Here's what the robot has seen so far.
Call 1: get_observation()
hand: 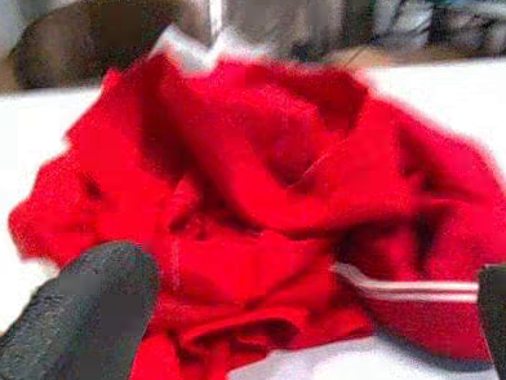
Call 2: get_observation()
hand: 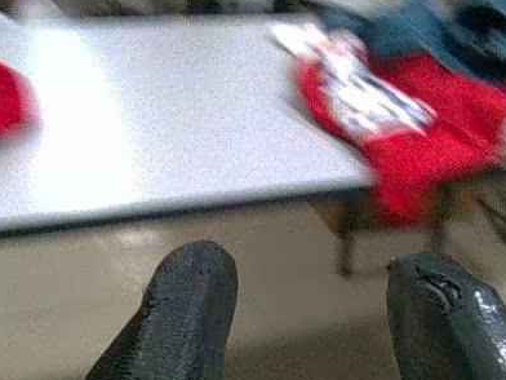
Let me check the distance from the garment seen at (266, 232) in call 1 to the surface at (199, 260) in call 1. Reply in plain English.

3.6 centimetres

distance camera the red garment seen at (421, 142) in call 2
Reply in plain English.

Approximately 45.7 centimetres.

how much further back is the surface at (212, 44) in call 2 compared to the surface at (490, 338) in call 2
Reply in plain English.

Around 83.3 centimetres, I think.

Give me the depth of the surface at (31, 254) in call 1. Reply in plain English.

Somewhere near 25.4 centimetres.

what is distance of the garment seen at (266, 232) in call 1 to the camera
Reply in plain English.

Approximately 25.2 centimetres.

